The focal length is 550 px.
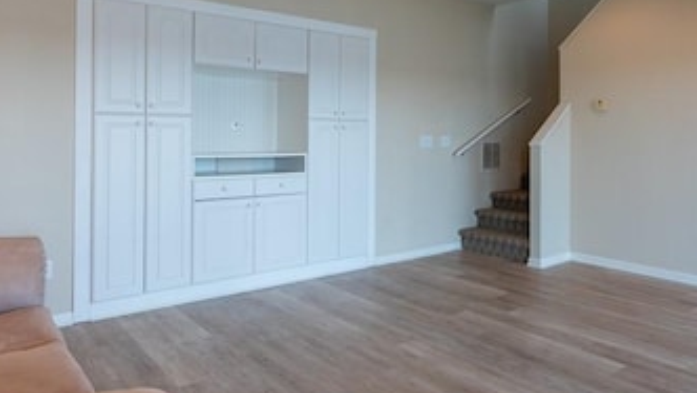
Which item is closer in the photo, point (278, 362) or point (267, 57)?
point (278, 362)

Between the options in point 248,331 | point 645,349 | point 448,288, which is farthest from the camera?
point 448,288

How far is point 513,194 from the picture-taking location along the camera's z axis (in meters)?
6.18

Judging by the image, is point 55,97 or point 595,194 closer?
point 55,97

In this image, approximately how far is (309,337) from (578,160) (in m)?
3.13

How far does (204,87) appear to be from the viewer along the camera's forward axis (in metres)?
4.79

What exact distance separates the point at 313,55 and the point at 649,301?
3.43m

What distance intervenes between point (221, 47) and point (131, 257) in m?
1.65

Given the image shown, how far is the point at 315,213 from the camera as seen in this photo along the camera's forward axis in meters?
5.14

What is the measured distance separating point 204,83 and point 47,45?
1.14 m

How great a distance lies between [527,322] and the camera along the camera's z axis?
3720 millimetres

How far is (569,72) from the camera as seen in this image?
5201 millimetres

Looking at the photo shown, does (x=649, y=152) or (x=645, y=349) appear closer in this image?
(x=645, y=349)

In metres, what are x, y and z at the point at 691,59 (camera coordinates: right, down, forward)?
(2.89, -1.14, 4.12)

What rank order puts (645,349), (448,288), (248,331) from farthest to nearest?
1. (448,288)
2. (248,331)
3. (645,349)

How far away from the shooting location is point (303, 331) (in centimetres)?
383

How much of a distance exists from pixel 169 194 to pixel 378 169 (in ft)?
6.26

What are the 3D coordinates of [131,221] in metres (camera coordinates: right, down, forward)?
(-1.45, 0.14, 4.32)

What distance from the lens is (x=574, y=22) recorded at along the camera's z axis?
661 centimetres

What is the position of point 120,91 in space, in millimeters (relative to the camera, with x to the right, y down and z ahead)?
(-1509, -751, 4164)

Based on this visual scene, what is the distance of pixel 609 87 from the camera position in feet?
15.8

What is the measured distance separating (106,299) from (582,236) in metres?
4.01

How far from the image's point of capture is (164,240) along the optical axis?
14.6ft
